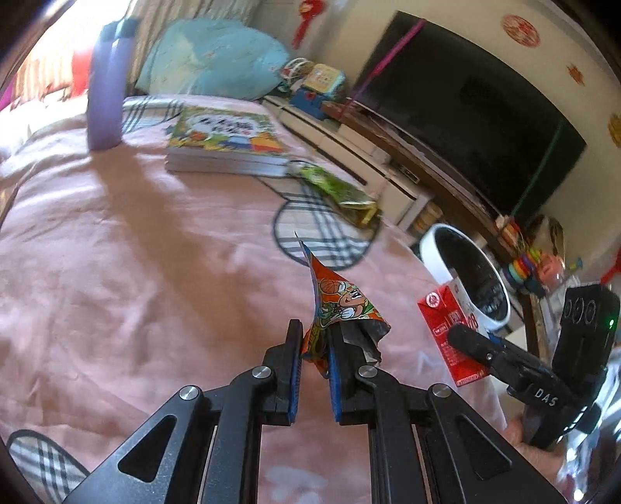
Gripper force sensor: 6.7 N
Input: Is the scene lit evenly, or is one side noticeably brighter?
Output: The upper left is noticeably brighter, with strong light coming in from that side.
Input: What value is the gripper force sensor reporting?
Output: The gripper force sensor is reporting 6.7 N.
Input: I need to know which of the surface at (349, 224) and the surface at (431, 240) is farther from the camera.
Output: surface at (431, 240)
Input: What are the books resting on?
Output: The cloth-covered table
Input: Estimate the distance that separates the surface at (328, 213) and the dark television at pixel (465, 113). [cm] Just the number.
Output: 112.9
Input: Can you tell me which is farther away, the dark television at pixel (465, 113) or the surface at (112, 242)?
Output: dark television at pixel (465, 113)
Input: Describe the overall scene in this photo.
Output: A gripper holds a colorful crumpled wrapper above a table covered with a pink cloth. Books, a purple bottle and a green packet are on the table, and another gripper on the right holds a red carton. Behind the table, a large dark television stands near a wall with red decorations.
